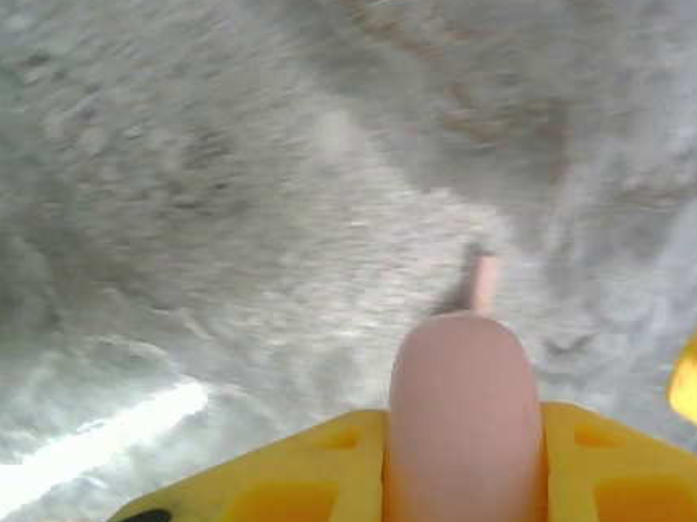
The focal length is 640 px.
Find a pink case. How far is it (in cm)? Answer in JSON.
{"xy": [463, 408], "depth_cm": 7.1}
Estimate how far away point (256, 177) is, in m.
0.125
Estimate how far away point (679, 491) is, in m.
0.068
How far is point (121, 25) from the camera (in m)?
0.100
